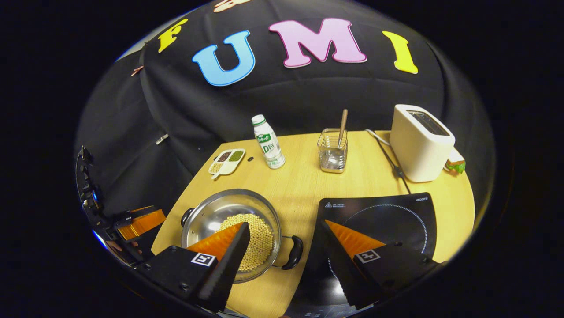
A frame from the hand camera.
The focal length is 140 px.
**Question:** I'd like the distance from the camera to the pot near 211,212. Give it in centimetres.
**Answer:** 34.7cm

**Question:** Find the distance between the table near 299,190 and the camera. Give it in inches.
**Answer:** 15.6in

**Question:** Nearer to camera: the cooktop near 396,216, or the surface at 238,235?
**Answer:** the surface at 238,235

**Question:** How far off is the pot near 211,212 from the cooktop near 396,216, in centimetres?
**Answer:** 45.1cm

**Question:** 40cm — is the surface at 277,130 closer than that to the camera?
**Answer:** no

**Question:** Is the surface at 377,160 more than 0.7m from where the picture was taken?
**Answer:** no

